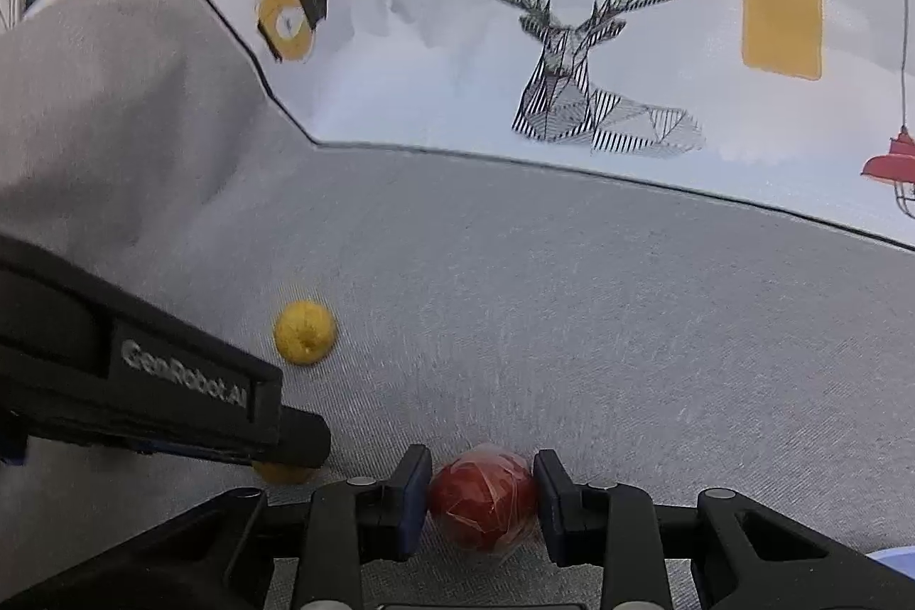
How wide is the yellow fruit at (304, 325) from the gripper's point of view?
2.7 centimeters
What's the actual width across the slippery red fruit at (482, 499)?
2.7 centimeters
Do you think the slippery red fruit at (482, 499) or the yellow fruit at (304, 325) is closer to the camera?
the slippery red fruit
